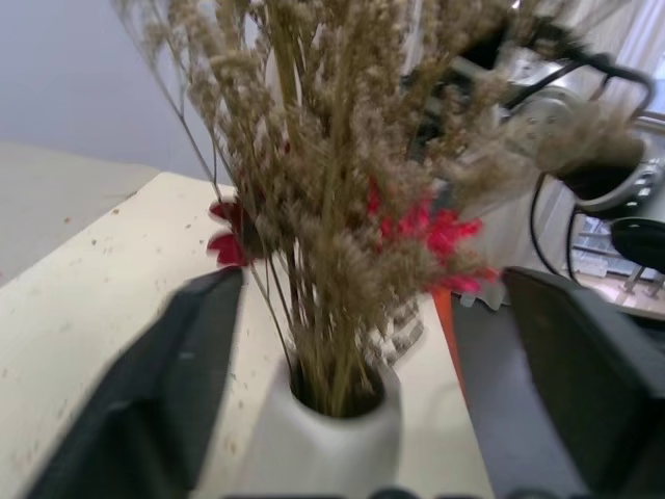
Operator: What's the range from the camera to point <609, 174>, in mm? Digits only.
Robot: 313
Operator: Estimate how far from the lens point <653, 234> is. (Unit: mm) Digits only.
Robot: 308
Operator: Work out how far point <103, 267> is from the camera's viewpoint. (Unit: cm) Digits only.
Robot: 40.1
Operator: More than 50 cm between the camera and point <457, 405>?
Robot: Nope.
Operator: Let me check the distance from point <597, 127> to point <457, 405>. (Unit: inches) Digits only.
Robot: 9.2
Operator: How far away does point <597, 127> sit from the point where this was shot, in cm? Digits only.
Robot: 28.8
